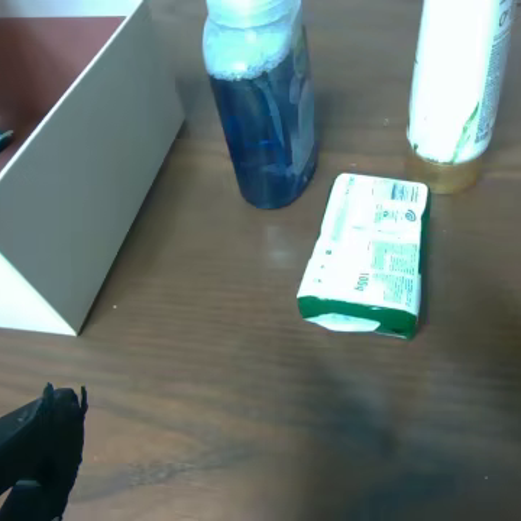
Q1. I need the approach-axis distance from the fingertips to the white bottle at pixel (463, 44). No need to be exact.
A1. 17 centimeters

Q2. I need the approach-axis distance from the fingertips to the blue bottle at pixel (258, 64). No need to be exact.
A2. 17 centimeters

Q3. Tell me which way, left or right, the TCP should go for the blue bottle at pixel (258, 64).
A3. Left

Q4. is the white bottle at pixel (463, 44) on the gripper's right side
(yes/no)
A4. Yes

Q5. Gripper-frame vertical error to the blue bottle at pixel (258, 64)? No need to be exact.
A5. 6 centimeters up

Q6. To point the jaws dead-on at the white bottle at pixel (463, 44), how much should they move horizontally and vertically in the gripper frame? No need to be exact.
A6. 7 centimeters to the right, then 7 centimeters up

